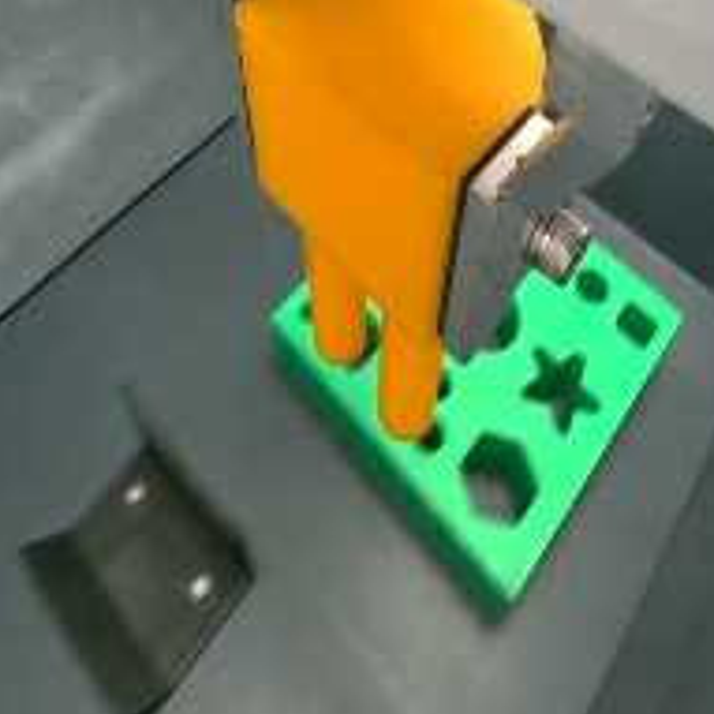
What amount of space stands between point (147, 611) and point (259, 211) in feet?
0.948

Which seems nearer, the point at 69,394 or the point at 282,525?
the point at 282,525

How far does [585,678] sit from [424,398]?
29.6cm

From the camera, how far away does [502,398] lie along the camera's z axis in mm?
428

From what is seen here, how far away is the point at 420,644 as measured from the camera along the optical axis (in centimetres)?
40.7

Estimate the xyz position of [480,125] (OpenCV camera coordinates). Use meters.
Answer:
(0.025, -0.036, 0.119)

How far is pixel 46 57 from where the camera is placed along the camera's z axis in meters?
0.510

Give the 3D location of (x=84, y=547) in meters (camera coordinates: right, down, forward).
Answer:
(-0.198, 0.104, 0.418)

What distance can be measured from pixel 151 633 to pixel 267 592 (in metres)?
0.081

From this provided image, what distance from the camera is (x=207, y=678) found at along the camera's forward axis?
394mm

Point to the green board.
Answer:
[558, 413]

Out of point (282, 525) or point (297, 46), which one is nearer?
point (297, 46)

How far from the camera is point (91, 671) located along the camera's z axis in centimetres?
36.0

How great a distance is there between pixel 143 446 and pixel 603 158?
0.417 meters

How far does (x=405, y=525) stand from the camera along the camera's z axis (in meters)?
0.440

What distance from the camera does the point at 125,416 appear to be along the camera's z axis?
468 millimetres

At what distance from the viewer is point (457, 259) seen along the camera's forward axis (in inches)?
4.86

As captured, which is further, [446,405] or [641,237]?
[641,237]
